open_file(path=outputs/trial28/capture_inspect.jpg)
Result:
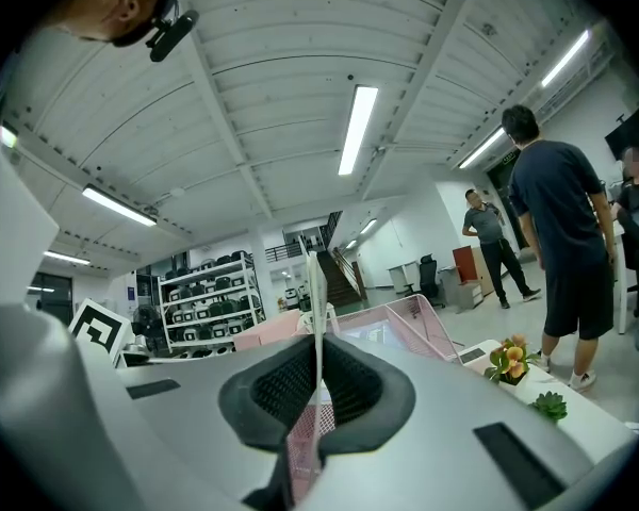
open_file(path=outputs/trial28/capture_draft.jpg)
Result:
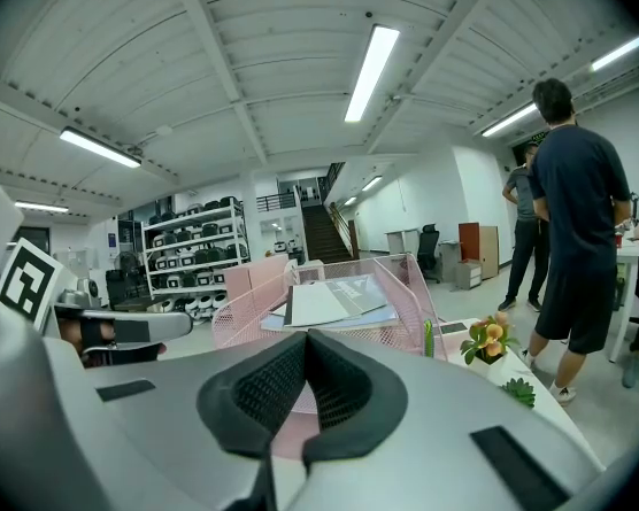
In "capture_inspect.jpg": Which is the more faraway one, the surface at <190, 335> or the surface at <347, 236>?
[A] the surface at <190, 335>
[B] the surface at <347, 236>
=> B
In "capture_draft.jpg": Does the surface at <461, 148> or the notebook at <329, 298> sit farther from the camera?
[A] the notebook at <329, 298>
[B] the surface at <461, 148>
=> B
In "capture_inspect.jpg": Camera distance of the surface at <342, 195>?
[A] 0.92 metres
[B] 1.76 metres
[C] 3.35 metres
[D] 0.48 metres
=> C
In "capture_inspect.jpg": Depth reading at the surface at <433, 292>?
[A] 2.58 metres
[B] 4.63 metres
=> A
